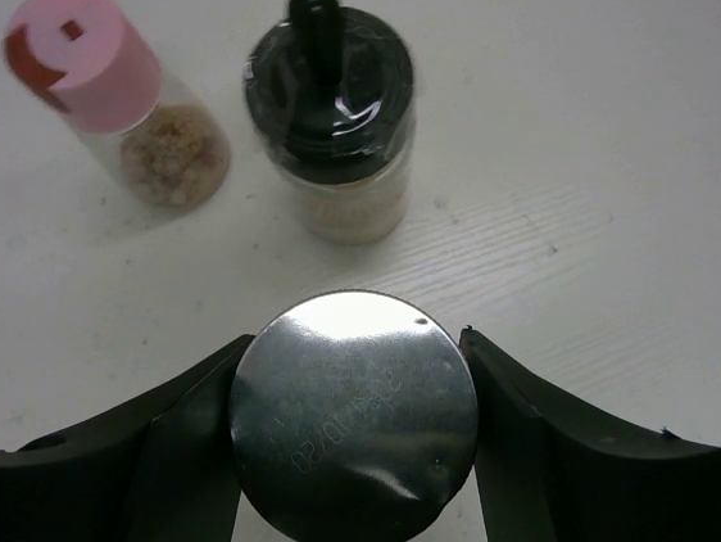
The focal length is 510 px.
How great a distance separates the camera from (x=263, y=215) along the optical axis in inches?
11.31

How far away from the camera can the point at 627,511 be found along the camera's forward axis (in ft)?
0.167

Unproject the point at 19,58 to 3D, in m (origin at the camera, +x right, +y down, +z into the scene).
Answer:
(-0.128, -0.080, 0.194)

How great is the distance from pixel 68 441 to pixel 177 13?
319 millimetres

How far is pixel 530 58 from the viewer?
301 mm

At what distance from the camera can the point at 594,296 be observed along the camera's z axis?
10.43 inches

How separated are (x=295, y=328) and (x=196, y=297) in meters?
0.183

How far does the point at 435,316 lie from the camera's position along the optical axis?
0.879ft

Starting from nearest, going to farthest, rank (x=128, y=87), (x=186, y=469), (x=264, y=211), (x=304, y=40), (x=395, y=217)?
(x=186, y=469) < (x=304, y=40) < (x=128, y=87) < (x=395, y=217) < (x=264, y=211)

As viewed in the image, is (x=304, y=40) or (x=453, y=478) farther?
(x=304, y=40)

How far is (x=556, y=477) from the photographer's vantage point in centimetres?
6.9

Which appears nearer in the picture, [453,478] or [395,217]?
[453,478]

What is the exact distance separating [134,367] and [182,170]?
108 mm

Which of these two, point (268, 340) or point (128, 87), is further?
point (128, 87)

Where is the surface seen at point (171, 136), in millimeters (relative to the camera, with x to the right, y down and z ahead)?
(-89, -63, 240)

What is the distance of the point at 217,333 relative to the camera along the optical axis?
0.273 m

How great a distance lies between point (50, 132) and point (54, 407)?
162mm

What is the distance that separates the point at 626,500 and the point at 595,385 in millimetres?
229

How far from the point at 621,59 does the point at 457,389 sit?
0.279 metres

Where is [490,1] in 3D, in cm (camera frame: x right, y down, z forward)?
(8.1, -16.7, 31.1)

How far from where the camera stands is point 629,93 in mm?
292

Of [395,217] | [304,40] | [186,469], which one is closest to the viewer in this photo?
[186,469]

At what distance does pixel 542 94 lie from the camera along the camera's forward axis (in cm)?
29.4
